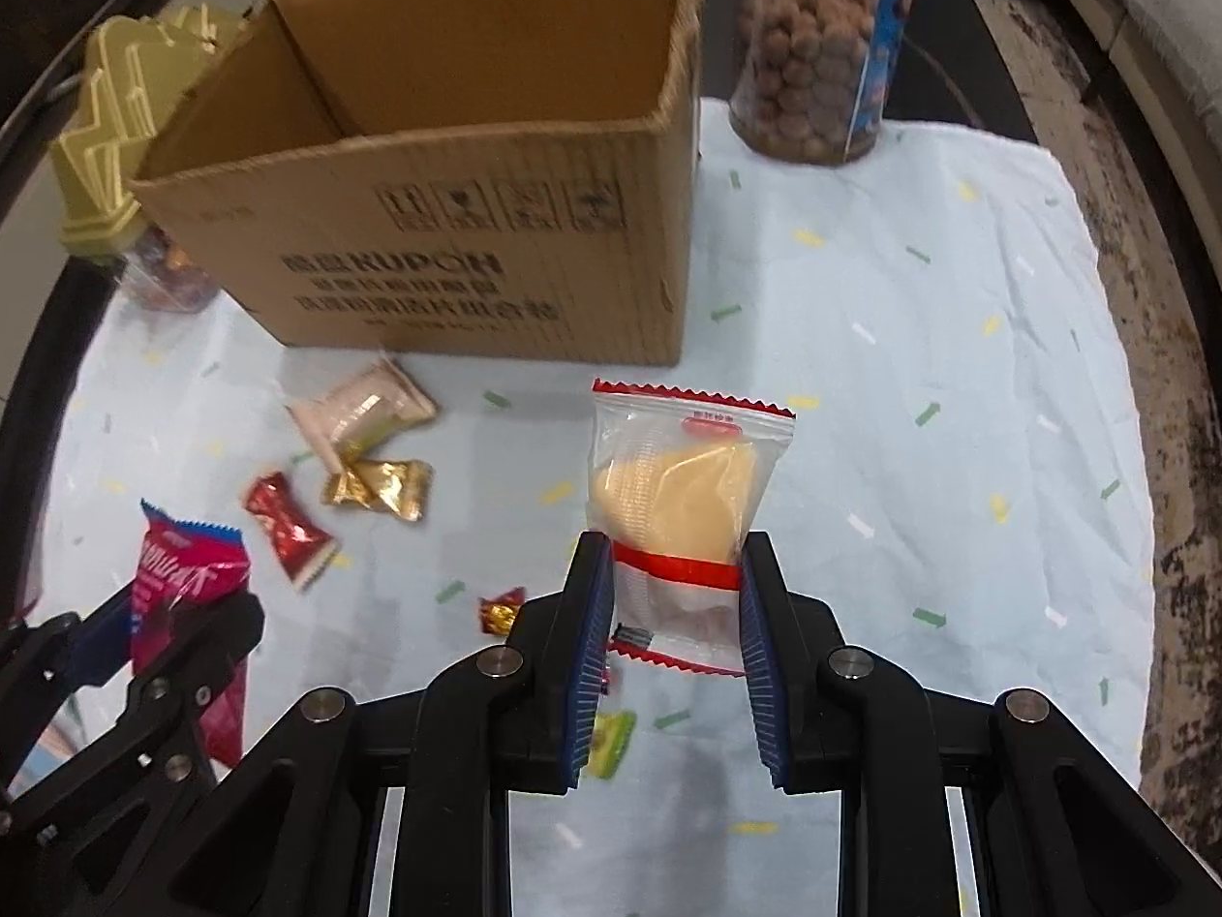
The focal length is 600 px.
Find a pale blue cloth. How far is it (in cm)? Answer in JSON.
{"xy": [936, 323], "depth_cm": 28.7}
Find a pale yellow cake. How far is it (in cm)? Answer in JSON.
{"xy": [680, 486], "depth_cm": 12.2}
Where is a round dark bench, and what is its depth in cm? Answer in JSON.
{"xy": [984, 43], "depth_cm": 41.3}
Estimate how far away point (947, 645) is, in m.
0.222
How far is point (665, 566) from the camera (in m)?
0.117
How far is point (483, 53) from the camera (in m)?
0.270
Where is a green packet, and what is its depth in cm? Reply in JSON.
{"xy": [611, 738], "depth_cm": 20.8}
